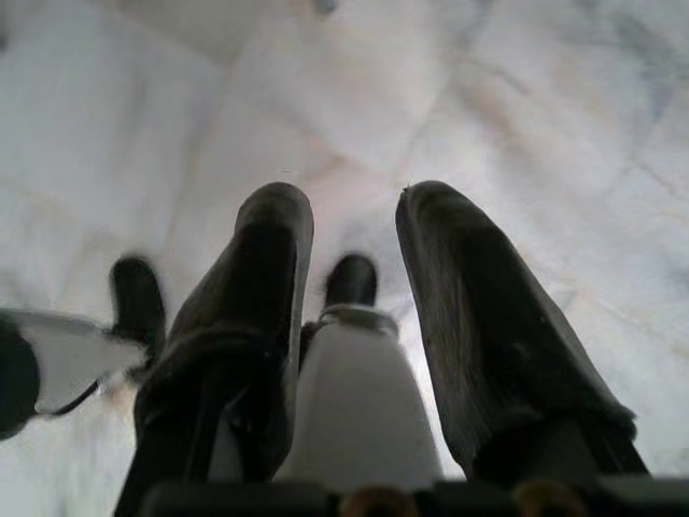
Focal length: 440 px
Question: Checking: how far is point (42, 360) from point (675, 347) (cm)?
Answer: approximately 80.7 centimetres

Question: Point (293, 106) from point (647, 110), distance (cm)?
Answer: approximately 50.3 centimetres

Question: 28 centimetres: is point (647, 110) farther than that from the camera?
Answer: yes

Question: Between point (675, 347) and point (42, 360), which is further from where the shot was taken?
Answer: point (675, 347)

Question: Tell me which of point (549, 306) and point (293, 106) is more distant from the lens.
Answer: point (293, 106)

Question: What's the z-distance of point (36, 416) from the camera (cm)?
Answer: approximately 37.3 centimetres

